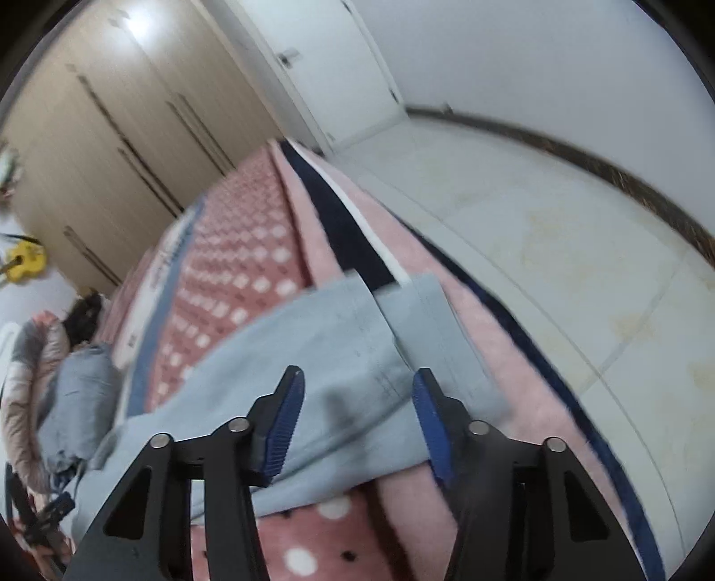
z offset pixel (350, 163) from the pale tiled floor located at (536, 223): 3.4 feet
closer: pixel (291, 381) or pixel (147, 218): pixel (291, 381)
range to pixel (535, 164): 3.3 feet
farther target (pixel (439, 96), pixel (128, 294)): pixel (439, 96)
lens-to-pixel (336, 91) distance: 6.0 feet
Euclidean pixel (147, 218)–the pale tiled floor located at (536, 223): 7.2 feet
